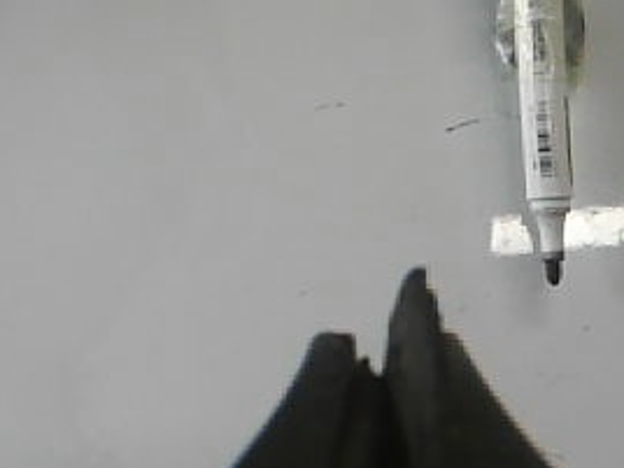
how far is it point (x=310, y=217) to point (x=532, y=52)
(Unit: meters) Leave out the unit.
0.091
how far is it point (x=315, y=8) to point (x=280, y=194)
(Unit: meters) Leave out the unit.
0.065
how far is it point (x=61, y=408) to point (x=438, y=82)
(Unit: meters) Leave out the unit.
0.163
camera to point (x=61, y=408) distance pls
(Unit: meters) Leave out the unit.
0.382
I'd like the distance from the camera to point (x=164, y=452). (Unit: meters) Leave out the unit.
0.377
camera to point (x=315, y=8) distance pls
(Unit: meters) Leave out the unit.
0.384
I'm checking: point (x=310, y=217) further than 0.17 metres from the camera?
yes
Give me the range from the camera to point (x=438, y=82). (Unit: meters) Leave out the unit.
0.377
